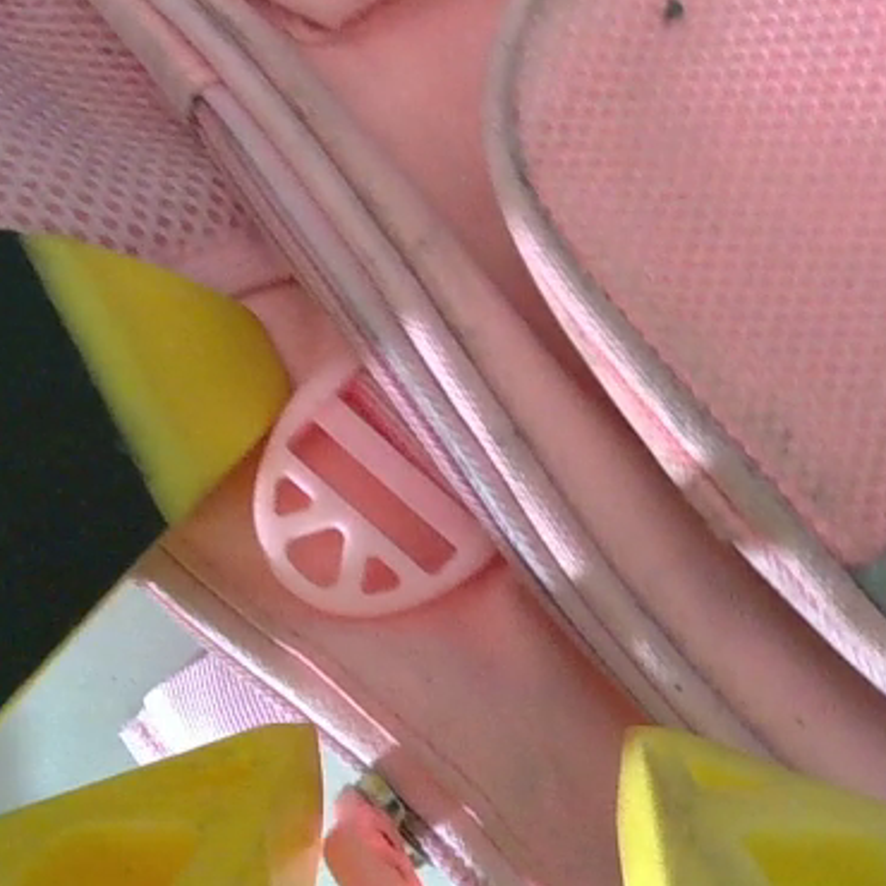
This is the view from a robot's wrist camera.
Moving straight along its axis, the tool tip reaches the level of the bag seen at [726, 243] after 0.044 m.
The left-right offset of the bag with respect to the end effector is 0.031 m to the right.
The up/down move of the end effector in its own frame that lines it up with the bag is 0.042 m up.
